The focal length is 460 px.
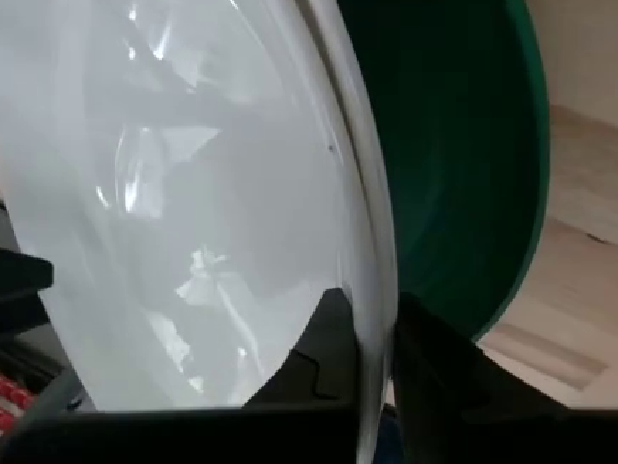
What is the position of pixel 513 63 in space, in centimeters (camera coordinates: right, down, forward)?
(6.8, -5.6, 14.8)

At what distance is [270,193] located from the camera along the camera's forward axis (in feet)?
0.498

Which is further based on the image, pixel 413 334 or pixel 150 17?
pixel 150 17

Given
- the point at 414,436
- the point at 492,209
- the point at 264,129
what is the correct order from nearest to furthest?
the point at 414,436
the point at 264,129
the point at 492,209

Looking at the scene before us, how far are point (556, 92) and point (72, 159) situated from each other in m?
0.195

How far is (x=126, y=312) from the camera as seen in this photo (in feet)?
0.694

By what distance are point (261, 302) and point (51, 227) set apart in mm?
112

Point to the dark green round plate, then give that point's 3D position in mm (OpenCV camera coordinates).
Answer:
(474, 138), at (62, -35, 169)

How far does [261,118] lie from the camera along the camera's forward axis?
5.68 inches

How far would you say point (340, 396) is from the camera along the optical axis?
0.198 ft

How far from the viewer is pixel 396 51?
16.6 centimetres

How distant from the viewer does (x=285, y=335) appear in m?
0.160

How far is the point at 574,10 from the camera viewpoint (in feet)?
0.464

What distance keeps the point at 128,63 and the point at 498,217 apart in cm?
15.2

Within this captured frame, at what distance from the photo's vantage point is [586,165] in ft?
0.543

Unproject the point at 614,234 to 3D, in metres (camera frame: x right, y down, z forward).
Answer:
(0.121, 0.001, 0.174)

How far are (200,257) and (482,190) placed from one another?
0.113m

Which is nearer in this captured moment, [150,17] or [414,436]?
[414,436]
